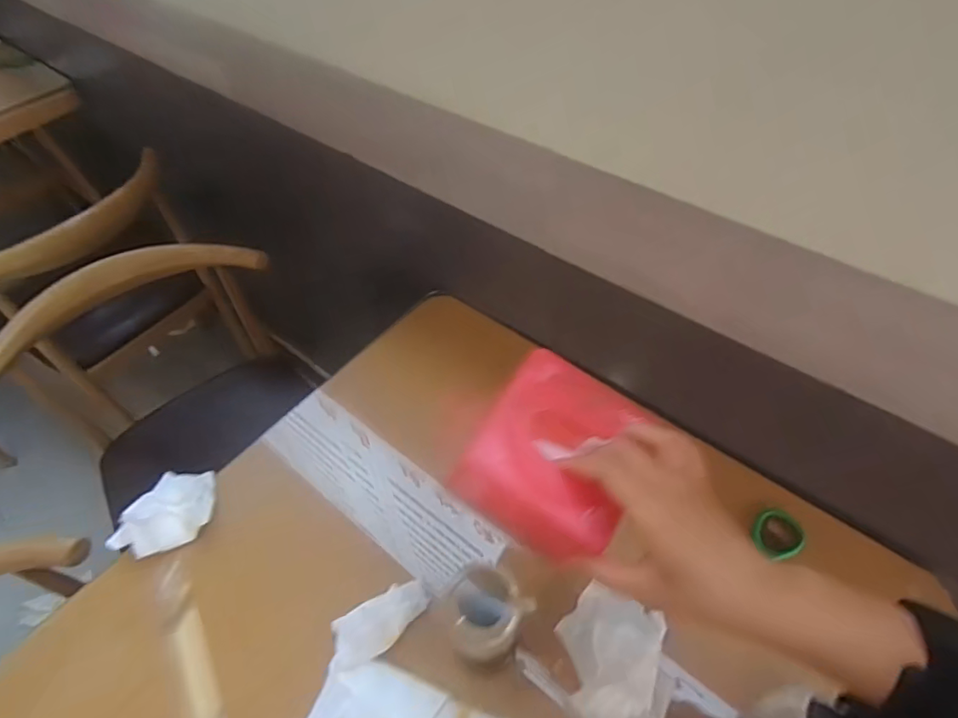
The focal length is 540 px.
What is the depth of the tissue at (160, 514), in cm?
59.5
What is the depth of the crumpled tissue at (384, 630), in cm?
51.4
